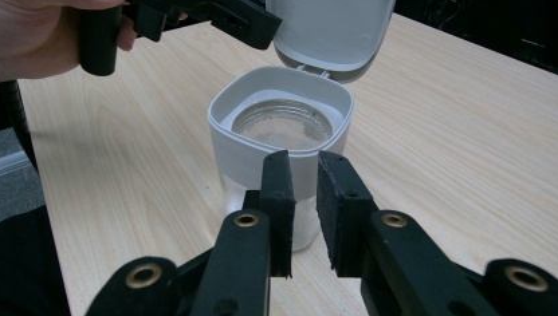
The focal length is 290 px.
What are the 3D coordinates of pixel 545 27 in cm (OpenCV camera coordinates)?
(131.1, -64.5, 142.9)

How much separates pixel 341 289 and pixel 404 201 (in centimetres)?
9.7

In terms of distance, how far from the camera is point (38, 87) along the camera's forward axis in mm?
350

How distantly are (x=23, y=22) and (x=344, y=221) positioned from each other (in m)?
0.20

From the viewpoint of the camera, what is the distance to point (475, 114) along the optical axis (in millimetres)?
333

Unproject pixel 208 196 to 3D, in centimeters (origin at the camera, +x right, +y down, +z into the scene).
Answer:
(-5.9, 3.2, 24.4)

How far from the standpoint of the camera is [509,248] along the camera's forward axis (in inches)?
8.58

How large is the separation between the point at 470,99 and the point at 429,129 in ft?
0.30

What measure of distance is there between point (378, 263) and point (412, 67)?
407mm

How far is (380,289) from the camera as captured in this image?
0.07m

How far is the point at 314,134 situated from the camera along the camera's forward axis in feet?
0.60

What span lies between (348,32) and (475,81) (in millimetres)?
303

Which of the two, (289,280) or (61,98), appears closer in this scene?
(289,280)

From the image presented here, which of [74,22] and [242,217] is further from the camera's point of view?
[74,22]

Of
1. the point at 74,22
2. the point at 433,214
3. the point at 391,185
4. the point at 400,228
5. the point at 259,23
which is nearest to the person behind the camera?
the point at 400,228

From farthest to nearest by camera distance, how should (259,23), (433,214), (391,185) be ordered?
1. (391,185)
2. (433,214)
3. (259,23)

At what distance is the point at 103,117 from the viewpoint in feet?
1.03

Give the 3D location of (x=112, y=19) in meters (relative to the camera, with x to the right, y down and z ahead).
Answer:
(-0.113, -0.094, 0.194)

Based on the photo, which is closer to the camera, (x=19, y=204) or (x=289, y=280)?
(x=289, y=280)

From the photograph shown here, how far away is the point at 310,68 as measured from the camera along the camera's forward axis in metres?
0.19

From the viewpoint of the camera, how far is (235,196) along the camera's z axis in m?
0.18

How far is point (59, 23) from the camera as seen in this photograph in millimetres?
189

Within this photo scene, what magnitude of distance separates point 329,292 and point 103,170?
8.55 inches
